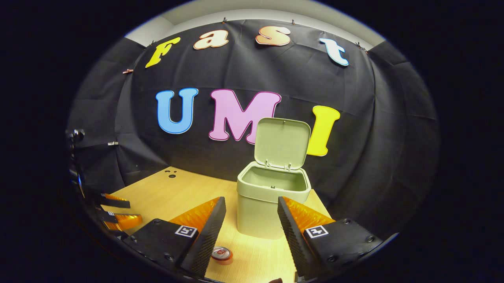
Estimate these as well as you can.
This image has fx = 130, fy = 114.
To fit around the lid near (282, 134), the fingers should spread 19.7 cm.
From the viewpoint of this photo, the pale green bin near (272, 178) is 50.2 cm away.
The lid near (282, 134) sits 44.5 cm from the camera.
